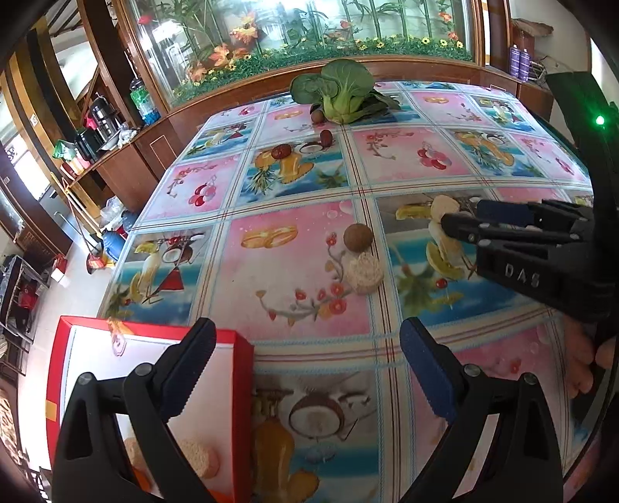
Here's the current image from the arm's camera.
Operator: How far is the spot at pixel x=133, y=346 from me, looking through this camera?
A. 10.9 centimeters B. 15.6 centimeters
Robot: B
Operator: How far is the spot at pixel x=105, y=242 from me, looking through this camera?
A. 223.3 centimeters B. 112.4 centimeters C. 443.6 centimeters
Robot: B
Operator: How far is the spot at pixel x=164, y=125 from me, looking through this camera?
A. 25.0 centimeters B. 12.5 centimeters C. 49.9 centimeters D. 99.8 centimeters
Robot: D
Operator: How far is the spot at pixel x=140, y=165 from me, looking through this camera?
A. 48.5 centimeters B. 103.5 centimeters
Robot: B
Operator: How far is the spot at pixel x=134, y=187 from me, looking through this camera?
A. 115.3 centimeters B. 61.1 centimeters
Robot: A
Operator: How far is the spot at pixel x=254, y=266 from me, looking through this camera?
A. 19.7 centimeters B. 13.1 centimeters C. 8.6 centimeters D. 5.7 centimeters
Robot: A
